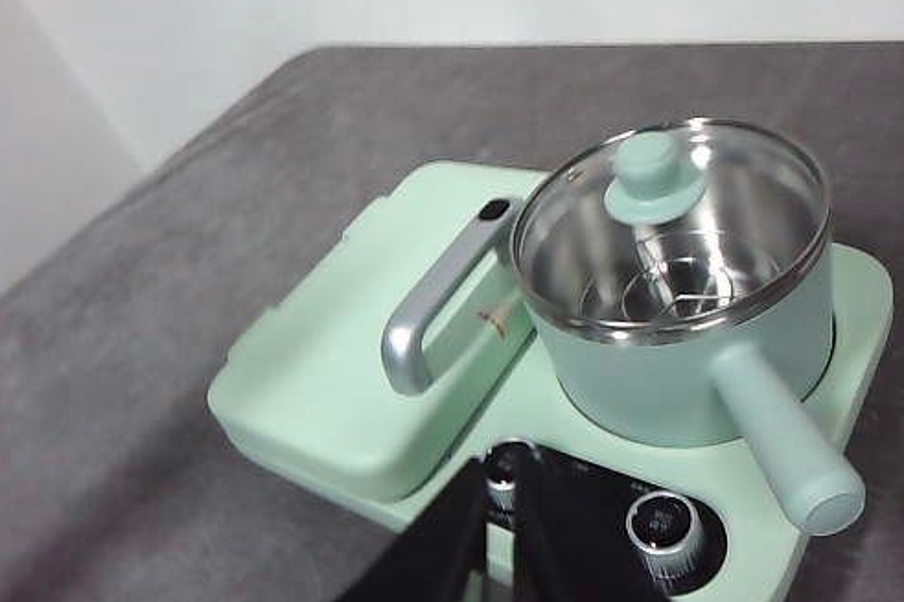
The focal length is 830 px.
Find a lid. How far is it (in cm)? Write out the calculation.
Pixel: (676, 227)
Edges: (519, 275), (825, 185)
Apparent span = sqrt((825 - 519)^2 + (275 - 185)^2) = 319 px
Real span: about 15.1 cm
Depth = focal length * real span / apparent span = 830 * 15.1 / 319 = 39.3 cm
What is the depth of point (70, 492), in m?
0.62
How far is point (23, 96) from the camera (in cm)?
148.4
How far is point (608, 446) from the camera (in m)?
0.43
